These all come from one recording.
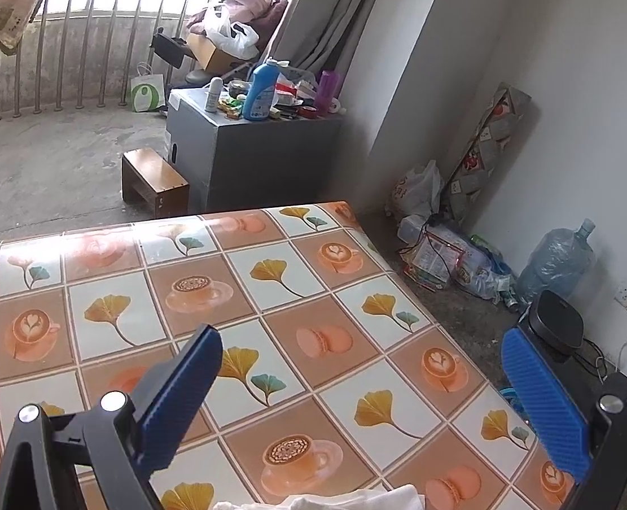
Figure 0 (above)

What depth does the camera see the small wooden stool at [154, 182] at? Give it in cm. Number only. 98.8
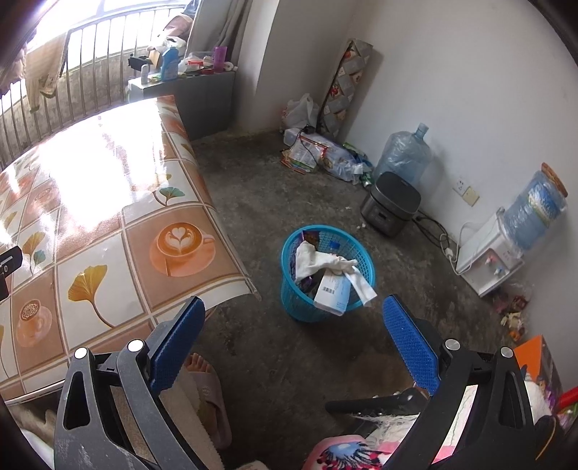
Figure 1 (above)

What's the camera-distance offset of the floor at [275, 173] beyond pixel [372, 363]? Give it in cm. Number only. 47.5
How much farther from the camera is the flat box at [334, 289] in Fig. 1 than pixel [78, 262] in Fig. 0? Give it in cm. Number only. 15.4
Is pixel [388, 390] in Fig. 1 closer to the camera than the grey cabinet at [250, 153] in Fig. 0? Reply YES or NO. YES
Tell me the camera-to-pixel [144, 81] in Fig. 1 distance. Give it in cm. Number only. 69.2
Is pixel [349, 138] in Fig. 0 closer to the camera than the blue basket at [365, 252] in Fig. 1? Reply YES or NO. NO
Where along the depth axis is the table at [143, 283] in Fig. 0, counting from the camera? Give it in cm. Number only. 33.9
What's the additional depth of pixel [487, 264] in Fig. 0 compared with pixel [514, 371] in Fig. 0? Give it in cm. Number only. 126.1
